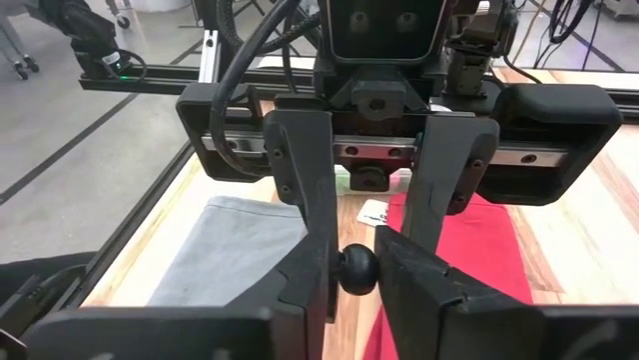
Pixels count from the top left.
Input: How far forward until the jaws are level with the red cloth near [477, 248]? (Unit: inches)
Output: Approximately 6.1 inches.
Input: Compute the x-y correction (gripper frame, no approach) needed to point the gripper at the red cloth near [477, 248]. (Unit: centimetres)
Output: It's 13.0 centimetres right and 10.2 centimetres down in the gripper's frame.
